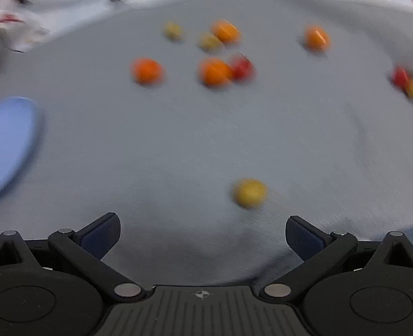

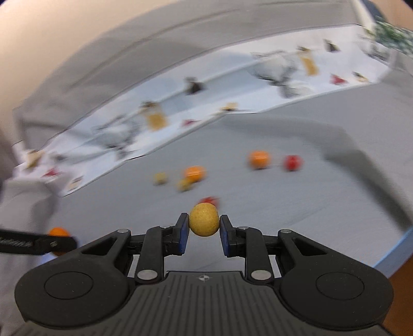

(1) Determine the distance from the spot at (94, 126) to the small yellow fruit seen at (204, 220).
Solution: About 64.4 cm
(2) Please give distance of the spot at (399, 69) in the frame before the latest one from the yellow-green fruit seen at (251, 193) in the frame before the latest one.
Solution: About 31.6 cm
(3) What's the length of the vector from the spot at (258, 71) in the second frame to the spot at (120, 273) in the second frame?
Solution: About 67.0 cm
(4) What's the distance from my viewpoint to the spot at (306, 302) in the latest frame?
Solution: About 4.1 cm
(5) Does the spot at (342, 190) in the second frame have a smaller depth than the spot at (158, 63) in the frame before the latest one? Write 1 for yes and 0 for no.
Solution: 1
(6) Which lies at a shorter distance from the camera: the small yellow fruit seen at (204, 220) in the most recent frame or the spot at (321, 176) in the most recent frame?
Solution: The small yellow fruit seen at (204, 220) in the most recent frame
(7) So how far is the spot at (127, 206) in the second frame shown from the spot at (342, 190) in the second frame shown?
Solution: About 46.0 cm
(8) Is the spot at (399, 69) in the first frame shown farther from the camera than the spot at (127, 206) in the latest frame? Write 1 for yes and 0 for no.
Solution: 0
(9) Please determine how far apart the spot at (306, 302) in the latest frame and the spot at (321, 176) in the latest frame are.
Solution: About 33.8 cm
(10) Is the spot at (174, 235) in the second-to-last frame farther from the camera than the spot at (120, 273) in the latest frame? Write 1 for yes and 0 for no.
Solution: 1
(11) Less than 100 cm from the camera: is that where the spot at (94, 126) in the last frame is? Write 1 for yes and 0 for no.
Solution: 1
